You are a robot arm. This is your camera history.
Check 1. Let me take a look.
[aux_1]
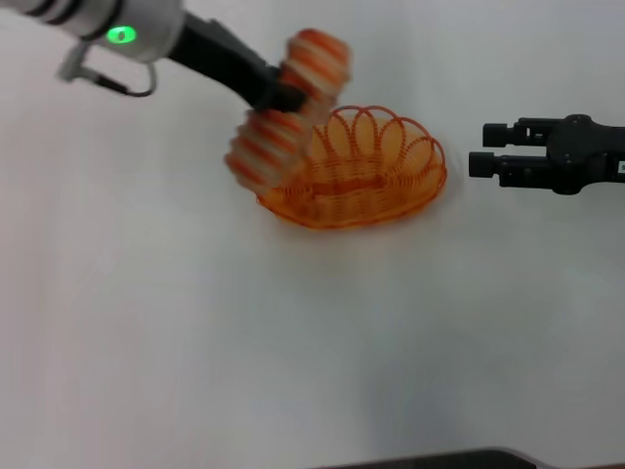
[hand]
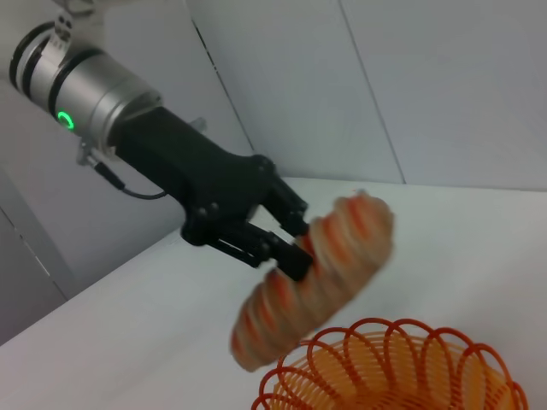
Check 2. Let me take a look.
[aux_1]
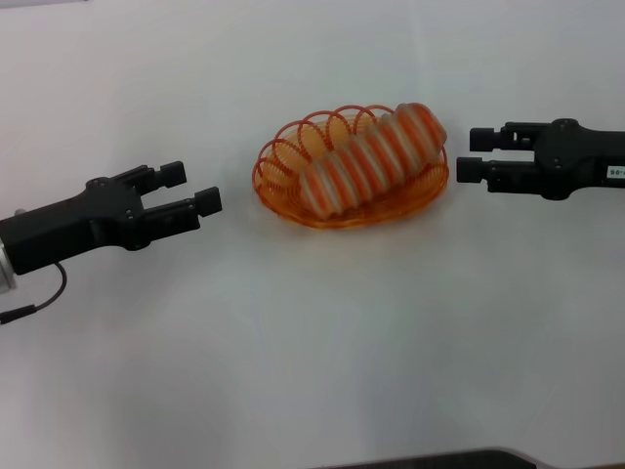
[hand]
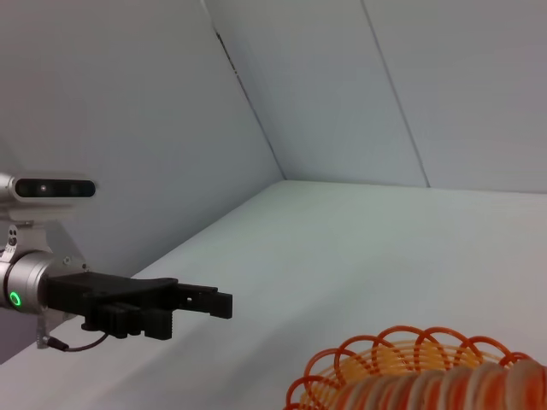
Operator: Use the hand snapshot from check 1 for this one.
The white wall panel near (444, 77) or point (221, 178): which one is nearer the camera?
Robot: Point (221, 178)
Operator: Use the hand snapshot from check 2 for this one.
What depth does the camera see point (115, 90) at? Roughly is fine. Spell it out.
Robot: Nine hundred thirteen millimetres
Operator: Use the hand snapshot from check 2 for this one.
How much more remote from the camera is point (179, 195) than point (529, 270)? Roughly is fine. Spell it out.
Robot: Five hundred thirty-one millimetres
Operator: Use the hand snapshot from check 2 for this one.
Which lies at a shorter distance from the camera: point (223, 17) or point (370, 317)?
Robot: Point (370, 317)
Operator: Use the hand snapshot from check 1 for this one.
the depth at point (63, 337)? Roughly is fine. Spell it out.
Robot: Seven hundred seventy-nine millimetres
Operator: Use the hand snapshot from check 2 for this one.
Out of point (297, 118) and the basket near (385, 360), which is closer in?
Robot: The basket near (385, 360)
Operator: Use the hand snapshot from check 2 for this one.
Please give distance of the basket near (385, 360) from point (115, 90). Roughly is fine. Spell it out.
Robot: Seven hundred six millimetres
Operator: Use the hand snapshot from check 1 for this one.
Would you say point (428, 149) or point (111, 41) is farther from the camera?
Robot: Point (111, 41)
